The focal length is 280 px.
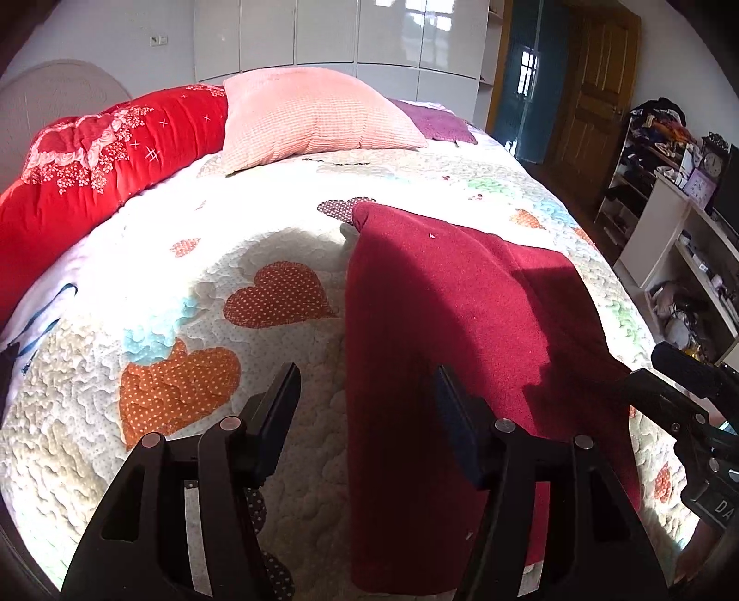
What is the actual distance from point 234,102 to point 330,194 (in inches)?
14.11

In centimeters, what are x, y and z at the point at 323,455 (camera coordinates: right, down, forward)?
(-2.6, 9.1, 15.3)

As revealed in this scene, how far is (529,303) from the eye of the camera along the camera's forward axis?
16.7cm

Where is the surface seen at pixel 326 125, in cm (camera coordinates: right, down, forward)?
(-7.1, -32.4, 44.3)

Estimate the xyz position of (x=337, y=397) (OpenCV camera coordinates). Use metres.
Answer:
(-0.019, 0.062, 0.181)

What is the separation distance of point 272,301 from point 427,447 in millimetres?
174

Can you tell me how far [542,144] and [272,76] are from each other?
3120mm

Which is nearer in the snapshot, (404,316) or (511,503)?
(511,503)

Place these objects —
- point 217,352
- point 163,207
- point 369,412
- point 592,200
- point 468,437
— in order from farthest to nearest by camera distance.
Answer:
point 592,200, point 163,207, point 217,352, point 369,412, point 468,437

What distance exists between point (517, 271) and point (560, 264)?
0.052 metres

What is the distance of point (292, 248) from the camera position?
0.292 meters

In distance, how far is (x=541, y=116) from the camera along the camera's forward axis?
210.8 centimetres

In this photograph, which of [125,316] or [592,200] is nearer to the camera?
[125,316]

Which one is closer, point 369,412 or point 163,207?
point 369,412

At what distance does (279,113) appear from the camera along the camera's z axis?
15.73 inches

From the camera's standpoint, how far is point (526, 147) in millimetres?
2408

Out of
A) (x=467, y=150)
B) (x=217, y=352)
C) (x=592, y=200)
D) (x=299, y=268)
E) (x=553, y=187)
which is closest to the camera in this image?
(x=217, y=352)

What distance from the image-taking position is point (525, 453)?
61 mm

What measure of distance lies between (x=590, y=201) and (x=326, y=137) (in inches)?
94.71

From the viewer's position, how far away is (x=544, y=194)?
0.462 metres

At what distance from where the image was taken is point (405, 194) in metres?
0.385

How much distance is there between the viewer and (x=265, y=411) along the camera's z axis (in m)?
0.083

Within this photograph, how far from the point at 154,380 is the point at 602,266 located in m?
0.536
